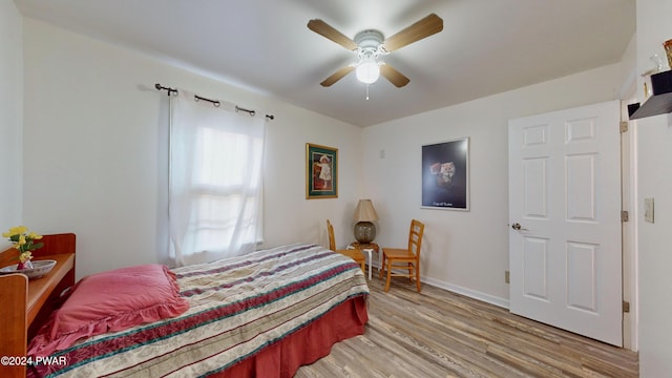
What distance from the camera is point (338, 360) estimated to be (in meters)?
1.80

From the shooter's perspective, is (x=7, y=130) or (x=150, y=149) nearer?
(x=7, y=130)

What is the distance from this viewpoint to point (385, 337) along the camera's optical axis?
6.82 ft

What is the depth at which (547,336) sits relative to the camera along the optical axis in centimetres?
210

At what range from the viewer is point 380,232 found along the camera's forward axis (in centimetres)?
387

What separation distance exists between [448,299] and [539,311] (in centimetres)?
83

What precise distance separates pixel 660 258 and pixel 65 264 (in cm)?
305

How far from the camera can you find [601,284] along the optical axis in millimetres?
2023

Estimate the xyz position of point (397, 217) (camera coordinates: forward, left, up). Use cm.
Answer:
(364, -96, -45)

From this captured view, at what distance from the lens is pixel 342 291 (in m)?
2.10

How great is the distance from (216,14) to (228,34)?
0.62 ft

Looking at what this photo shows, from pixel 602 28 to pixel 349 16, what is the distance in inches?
69.6

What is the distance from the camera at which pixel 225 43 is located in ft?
5.96

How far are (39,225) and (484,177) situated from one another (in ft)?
13.4

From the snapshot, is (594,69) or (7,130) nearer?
(7,130)

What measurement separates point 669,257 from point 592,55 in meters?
1.86

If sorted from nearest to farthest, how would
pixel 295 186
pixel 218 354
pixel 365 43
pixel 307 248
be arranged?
pixel 218 354, pixel 365 43, pixel 307 248, pixel 295 186

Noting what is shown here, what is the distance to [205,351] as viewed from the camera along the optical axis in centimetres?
128

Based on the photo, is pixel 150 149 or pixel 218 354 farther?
pixel 150 149

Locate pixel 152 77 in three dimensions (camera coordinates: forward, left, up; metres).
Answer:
(2.07, 1.63, 1.00)

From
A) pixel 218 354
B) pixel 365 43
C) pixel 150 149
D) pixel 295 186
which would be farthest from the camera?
pixel 295 186

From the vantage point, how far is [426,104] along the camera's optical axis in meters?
3.04

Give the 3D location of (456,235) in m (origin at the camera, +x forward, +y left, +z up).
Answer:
(3.04, -1.57, -0.61)
